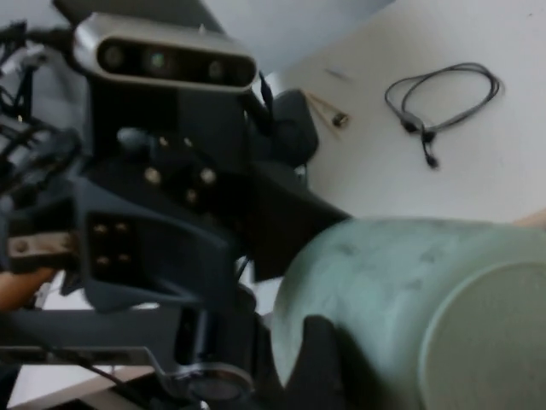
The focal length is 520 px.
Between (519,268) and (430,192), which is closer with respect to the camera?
(519,268)

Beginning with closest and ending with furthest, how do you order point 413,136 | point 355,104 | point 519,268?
1. point 519,268
2. point 413,136
3. point 355,104

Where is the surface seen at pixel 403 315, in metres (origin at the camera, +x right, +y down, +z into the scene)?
(0.025, 0.019, 0.098)

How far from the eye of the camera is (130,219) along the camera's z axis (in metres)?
0.177

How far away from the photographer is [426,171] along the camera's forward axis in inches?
26.13

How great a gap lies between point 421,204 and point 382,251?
1.767 ft

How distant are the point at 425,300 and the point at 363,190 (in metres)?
0.617

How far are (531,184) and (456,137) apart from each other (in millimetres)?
128

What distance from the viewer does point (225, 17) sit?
104.8 cm

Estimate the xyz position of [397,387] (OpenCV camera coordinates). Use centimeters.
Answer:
(2.3, 3.2, 9.7)

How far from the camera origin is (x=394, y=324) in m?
0.099

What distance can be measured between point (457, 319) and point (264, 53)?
107.1cm

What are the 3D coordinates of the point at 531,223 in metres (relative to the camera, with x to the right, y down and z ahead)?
(0.270, 0.007, 0.543)

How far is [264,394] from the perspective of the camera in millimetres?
490

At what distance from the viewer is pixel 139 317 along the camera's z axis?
1.557ft

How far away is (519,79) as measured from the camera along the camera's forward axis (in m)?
0.672

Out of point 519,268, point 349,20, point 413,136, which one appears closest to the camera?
point 519,268

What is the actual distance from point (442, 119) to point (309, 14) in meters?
0.464

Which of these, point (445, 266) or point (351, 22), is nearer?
point (445, 266)

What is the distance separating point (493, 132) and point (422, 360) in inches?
24.11

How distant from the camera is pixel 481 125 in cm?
66.1

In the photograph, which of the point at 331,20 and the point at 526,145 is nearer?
the point at 526,145

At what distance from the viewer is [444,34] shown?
0.820 meters
